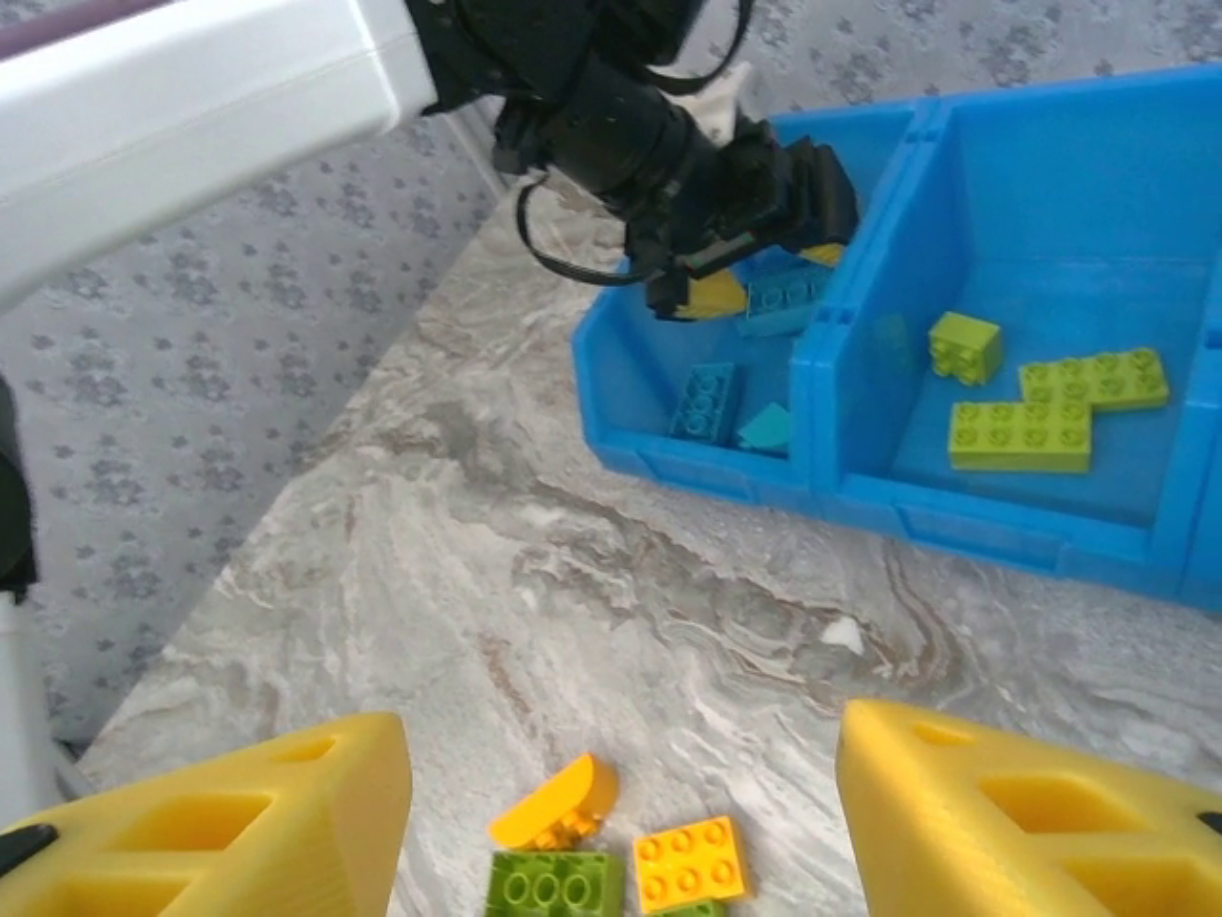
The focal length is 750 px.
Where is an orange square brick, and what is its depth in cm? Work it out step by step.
Position in the image: (692, 864)
Opposite edges: (637, 873), (744, 855)
Size in the image = √((744 - 637)² + (873 - 855)²) = 109 px
Physical size ≈ 5.0 cm
Distance = focal length · physical size / size in the image = 750 · 5.0 / 109 = 34.4 cm
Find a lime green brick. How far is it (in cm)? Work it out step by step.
Position in the image: (554, 889)
Opposite edges: (489, 883), (625, 883)
Size in the image = 625 - 489 = 136 px
Physical size ≈ 6.8 cm
Distance = focal length · physical size / size in the image = 750 · 6.8 / 136 = 37.5 cm
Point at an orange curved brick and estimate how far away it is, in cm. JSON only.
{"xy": [554, 803], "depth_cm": 36.0}
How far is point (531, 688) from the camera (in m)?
0.44
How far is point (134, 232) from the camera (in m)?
0.23
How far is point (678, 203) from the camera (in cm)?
35.8
